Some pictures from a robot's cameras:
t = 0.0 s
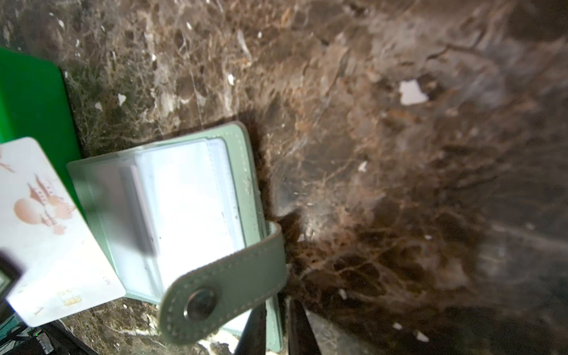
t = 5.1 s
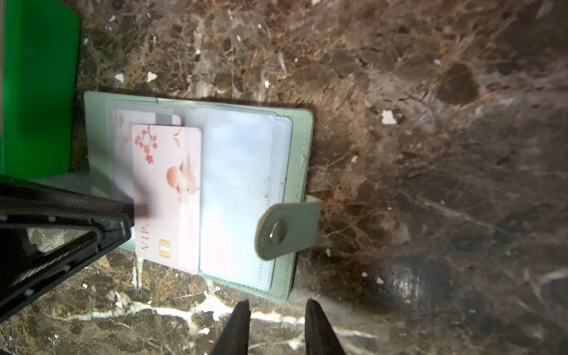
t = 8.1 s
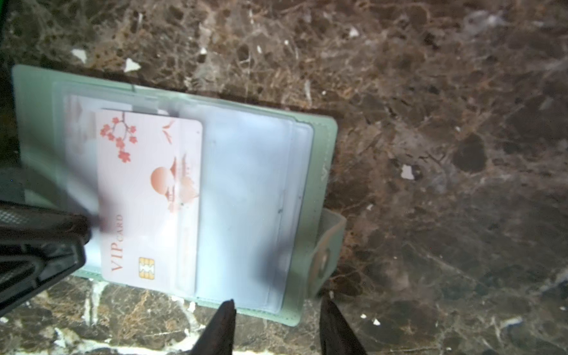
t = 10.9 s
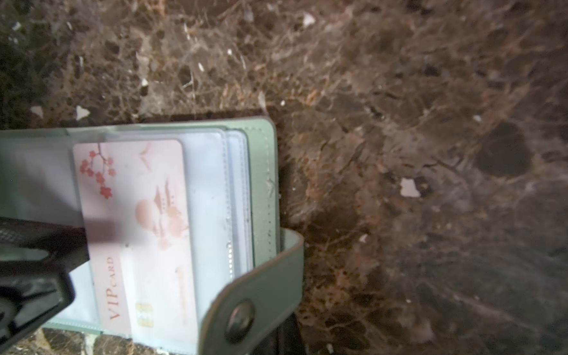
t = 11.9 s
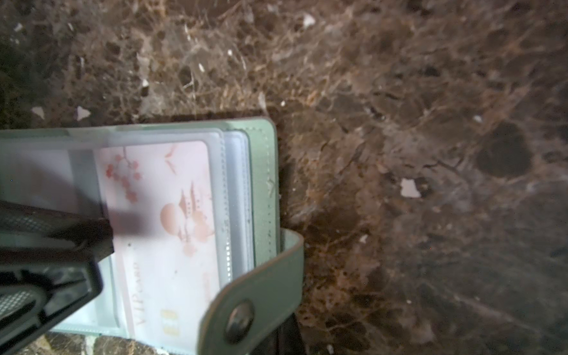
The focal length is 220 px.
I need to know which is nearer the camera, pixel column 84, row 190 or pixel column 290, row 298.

Pixel column 290, row 298 is the nearer one.

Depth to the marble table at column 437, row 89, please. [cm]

7.7 cm or so.

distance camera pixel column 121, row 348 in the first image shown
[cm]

Pixel column 121, row 348 in the first image shown sits about 21.7 cm away.

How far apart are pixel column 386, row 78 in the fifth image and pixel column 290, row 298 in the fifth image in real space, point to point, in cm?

Somewhere around 8.0 cm.

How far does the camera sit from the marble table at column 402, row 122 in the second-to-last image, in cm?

The marble table at column 402, row 122 in the second-to-last image sits about 8.0 cm away.

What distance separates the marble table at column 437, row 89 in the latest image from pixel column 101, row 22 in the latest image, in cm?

Looks like 13.9 cm.

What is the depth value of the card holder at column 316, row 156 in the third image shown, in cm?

Roughly 10.5 cm from the viewpoint.

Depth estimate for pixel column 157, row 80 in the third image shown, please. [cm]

11.2 cm from the camera.

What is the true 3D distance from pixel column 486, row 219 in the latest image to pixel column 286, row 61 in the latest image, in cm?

9.0 cm

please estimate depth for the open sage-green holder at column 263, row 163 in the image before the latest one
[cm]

Looks like 8.4 cm.

